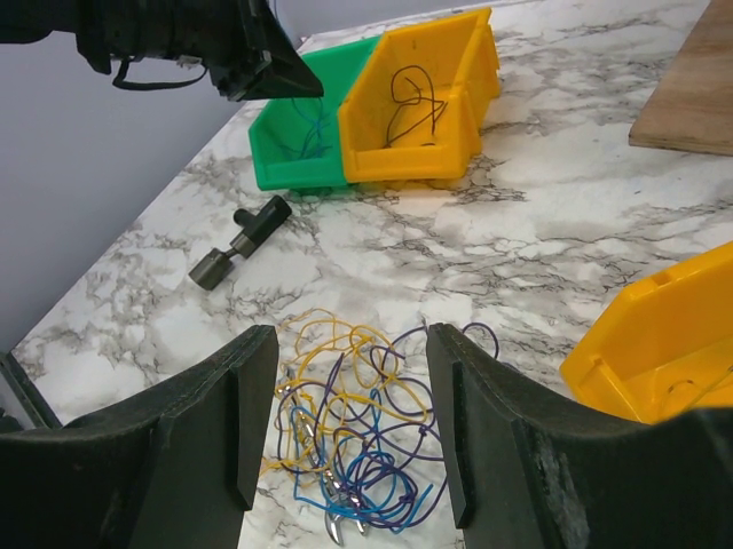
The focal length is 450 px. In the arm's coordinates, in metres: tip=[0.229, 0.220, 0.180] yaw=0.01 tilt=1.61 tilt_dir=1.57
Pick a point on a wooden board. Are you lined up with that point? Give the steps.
Wooden board: at (685, 114)
Spot straight below the gripper: (475, 484)
Gap right in the image ≈ 0.210 m
Gap up in the image ≈ 0.235 m
Image right, in the arm's axes = (cos(yaw), sin(yaw)) = (cos(0.01), sin(0.01)) = (1.000, 0.010)
Image up, in the arm's axes = (-sin(yaw), cos(yaw)) = (-0.010, 1.000)
Move = gap right * image right + gap up * image up = 0.210 * (1.000, 0.010) + 0.235 * (-0.010, 1.000) = (0.208, 0.237) m
Target = tip + move = (0.229, 0.220) + (0.208, 0.237) = (0.437, 0.457) m
Distance to move = sqrt(0.208^2 + 0.237^2) = 0.315 m
Lined up (within 0.02 m)? 0.315 >= 0.02, so no
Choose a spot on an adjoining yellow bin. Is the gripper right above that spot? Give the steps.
Adjoining yellow bin: at (443, 57)
Spot straight below the gripper: (475, 484)
Gap right in the image ≈ 0.051 m, ignoring height (the point only appears left of the landing spot because of the viewpoint)
Gap up in the image ≈ 0.414 m
Image right, in the arm's axes = (cos(yaw), sin(yaw)) = (cos(0.01), sin(0.01)) = (1.000, 0.010)
Image up, in the arm's axes = (-sin(yaw), cos(yaw)) = (-0.010, 1.000)
Move = gap right * image right + gap up * image up = 0.051 * (1.000, 0.010) + 0.414 * (-0.010, 1.000) = (0.047, 0.415) m
Target = tip + move = (0.229, 0.220) + (0.047, 0.415) = (0.276, 0.635) m
Distance to move = sqrt(0.047^2 + 0.415^2) = 0.418 m
Lined up (within 0.02 m)? 0.418 >= 0.02, so no
